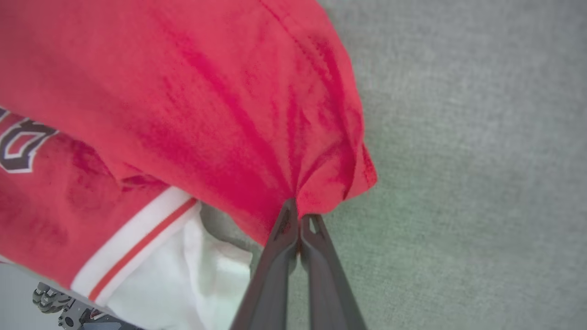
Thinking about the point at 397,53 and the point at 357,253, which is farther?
the point at 357,253

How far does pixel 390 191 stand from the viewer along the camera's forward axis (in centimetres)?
11.5

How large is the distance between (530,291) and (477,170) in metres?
0.073

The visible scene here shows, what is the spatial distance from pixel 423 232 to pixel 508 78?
81 mm

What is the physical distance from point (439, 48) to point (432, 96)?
0.021m

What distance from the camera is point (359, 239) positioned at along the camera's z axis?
123 mm

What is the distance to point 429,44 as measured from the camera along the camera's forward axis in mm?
100

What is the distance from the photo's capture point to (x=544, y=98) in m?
0.095

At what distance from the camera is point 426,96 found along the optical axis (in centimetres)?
10.5

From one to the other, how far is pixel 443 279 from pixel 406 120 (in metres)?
0.088

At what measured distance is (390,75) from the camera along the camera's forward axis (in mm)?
106

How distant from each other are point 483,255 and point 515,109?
0.241 ft

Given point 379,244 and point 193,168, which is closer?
point 193,168

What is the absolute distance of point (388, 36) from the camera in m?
0.102

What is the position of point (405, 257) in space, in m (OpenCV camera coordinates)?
(0.061, 0.050, 0.121)

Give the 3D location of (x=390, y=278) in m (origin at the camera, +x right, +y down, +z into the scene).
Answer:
(0.054, 0.063, 0.125)

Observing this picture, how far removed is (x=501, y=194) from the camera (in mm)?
107

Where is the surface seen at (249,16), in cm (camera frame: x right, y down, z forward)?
(-1.7, -5.7, 8.7)

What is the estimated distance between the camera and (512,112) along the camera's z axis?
9.9 cm

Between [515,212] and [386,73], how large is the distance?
0.093 m
